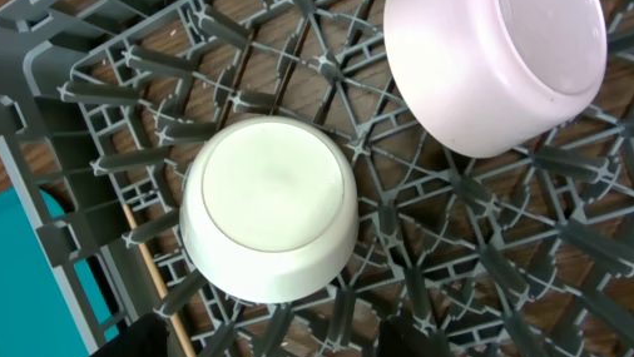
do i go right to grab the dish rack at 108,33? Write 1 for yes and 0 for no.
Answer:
0
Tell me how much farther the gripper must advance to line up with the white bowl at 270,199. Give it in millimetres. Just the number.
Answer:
132
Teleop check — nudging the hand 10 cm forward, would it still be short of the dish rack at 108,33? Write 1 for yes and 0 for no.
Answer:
1
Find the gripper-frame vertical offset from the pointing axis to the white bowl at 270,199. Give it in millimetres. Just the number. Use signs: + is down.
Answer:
29
